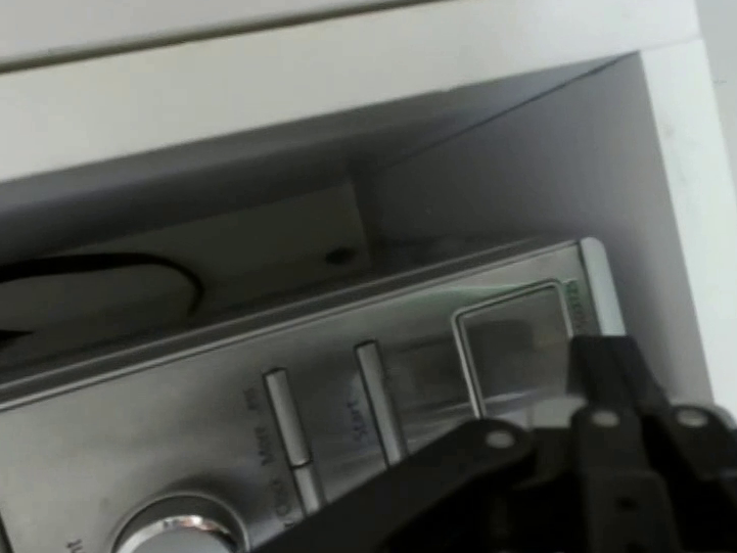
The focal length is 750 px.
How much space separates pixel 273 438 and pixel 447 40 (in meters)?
0.095

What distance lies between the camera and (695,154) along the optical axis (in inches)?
7.02

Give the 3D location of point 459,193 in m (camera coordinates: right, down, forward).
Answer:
(0.039, -0.035, 0.317)

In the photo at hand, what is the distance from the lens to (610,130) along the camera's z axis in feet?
0.636

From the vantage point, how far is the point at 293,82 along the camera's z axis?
146 mm

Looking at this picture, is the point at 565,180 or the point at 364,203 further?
the point at 364,203

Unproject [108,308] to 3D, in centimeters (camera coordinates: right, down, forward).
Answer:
(-16.2, 2.0, 49.8)

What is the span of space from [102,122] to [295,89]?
1.35 inches

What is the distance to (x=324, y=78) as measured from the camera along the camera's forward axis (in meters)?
0.147

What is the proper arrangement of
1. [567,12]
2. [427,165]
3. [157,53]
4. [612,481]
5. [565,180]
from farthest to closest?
[427,165] > [565,180] > [567,12] > [157,53] > [612,481]

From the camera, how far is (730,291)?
0.598ft

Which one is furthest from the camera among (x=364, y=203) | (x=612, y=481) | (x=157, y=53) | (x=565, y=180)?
(x=364, y=203)

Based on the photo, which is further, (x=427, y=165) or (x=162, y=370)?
(x=427, y=165)

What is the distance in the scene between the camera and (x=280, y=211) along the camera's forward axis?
518mm

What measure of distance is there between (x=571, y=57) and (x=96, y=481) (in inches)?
5.42

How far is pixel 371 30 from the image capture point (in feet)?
0.490

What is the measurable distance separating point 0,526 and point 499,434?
4.21 inches

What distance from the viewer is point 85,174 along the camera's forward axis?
0.496ft

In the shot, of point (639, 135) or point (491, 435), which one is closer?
point (491, 435)

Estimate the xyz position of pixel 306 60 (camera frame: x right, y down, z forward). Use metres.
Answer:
(-0.011, -0.041, 0.146)

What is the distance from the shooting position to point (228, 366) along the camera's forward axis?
17.0cm

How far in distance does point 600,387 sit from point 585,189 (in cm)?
9.3
